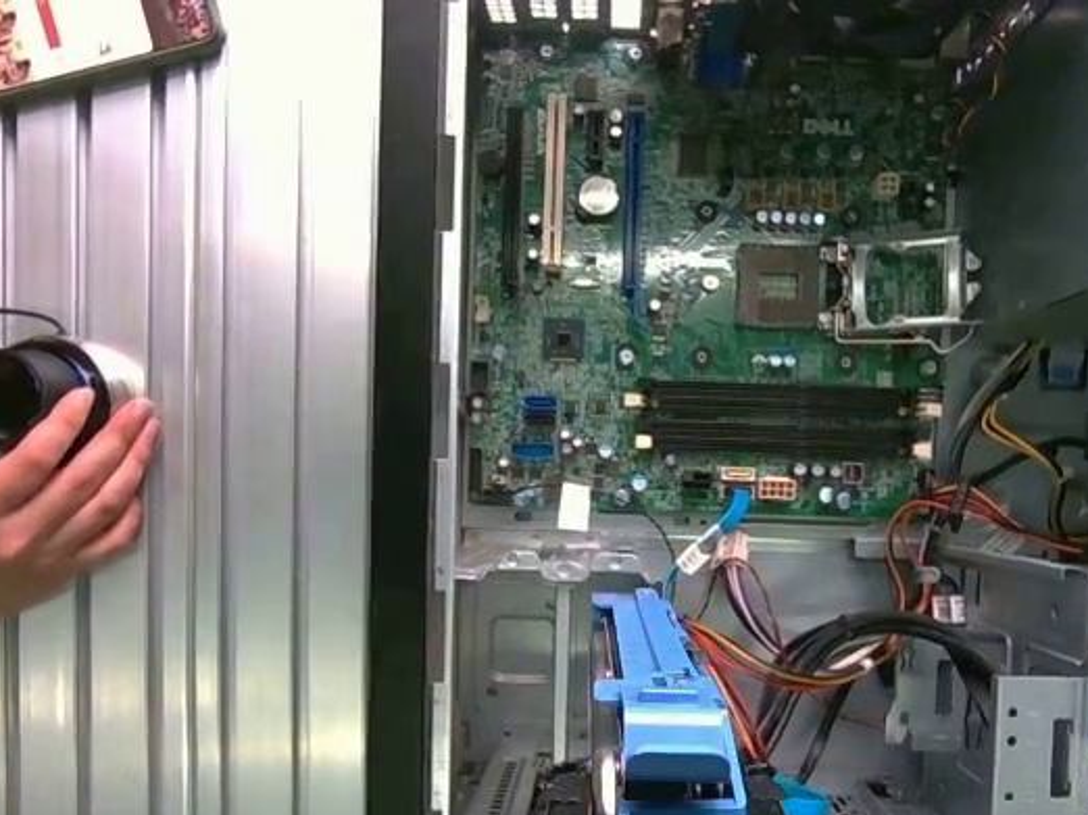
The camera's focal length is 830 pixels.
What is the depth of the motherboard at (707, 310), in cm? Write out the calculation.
True size ≈ 22.7 cm
Endpoints: (698, 513), (717, 86)
Size in pixels = √((717 - 698)² + (513 - 86)²) = 427 px
Distance from the camera = focal length × true size / size in pixels = 830 × 22.7 / 427 = 44.1 cm
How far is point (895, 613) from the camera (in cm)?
38.4
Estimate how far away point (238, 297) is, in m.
0.46
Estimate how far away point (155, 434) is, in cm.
45.5
